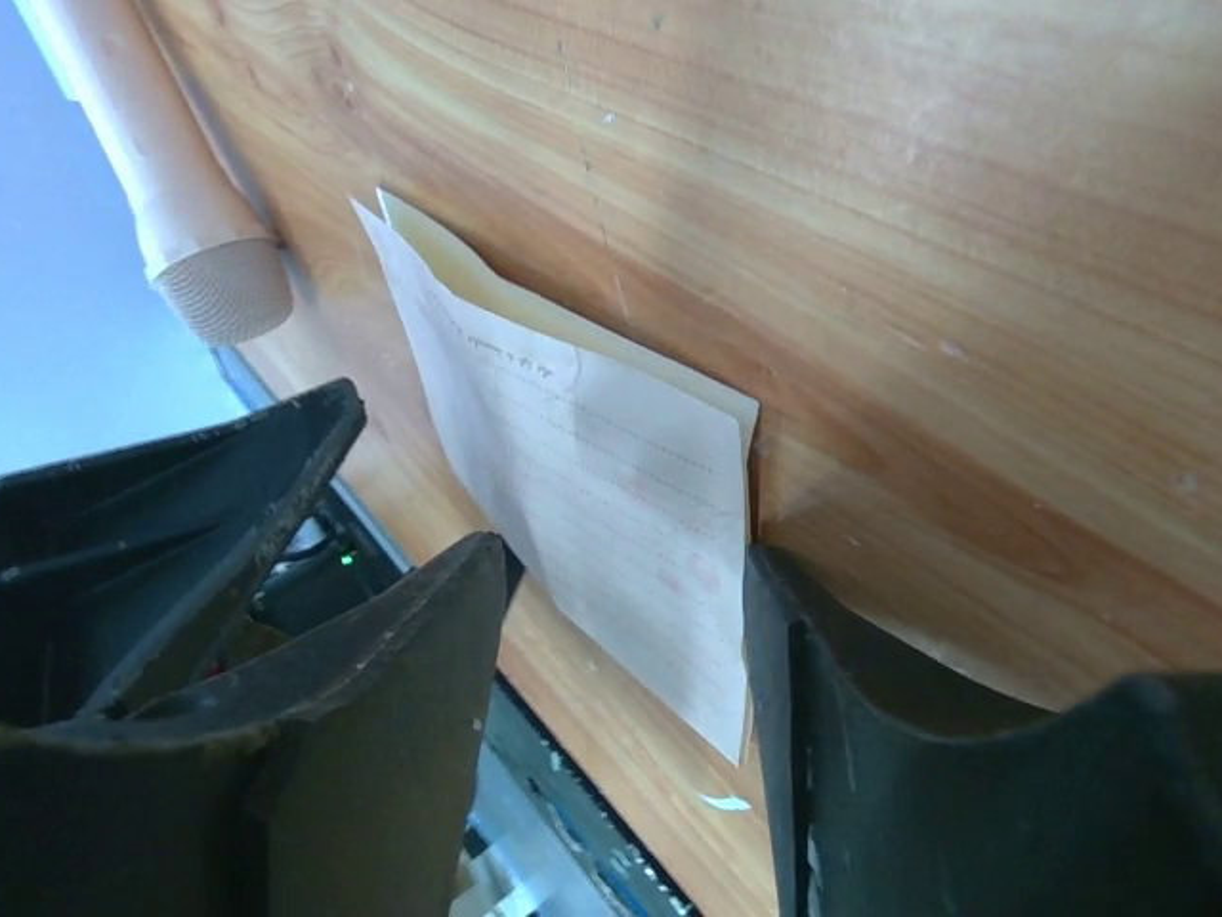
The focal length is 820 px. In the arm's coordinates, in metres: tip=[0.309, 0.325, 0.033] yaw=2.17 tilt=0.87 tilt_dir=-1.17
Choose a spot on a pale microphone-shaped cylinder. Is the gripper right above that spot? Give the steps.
Pale microphone-shaped cylinder: pixel (214, 272)
Going straight down, the gripper lands at: (692, 507)
Gap right in the picture ≈ -0.230 m
Gap up in the picture ≈ -0.035 m (as if seen from straight overhead; perspective puts the point's pixel above the landing spot)
Picture right, in the arm's axes = (cos(yaw), sin(yaw)) = (cos(2.17), sin(2.17)) = (-0.564, 0.826)
Picture up, in the arm's axes = (-sin(yaw), cos(yaw)) = (-0.826, -0.564)
Move = gap right * picture right + gap up * picture up = -0.230 * (-0.564, 0.826) + (-0.035) * (-0.826, -0.564) = (0.159, -0.170) m
Goal = tip + move = (0.309, 0.325) + (0.159, -0.170) = (0.468, 0.155) m
Distance to move = sqrt(0.159^2 + (-0.170)^2) = 0.233 m
Lined up (within 0.02 m)? 0.233 >= 0.02, so no
